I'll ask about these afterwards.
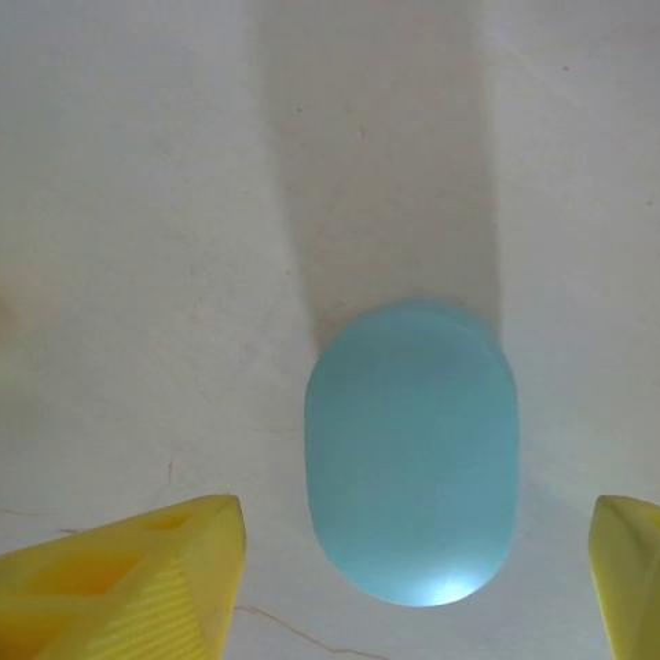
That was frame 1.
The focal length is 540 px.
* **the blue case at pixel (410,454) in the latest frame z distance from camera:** 9.6 cm
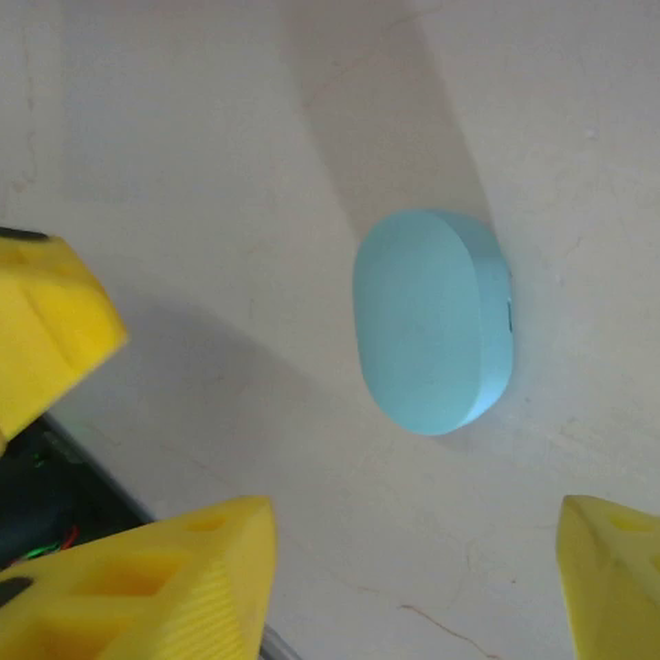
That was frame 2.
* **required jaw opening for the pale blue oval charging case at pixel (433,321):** 4.4 cm
